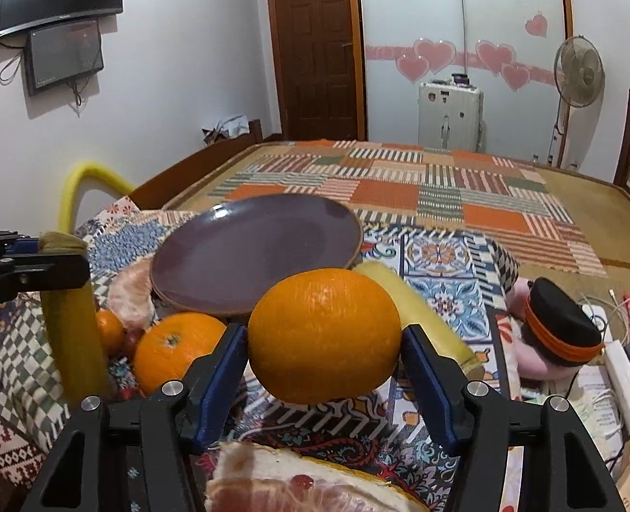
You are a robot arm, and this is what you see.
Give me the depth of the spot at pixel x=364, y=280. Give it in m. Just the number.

0.109

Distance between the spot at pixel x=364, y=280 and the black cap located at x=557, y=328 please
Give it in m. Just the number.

0.326

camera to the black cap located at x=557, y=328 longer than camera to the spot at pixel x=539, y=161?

No.

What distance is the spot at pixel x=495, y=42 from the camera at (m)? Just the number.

1.287

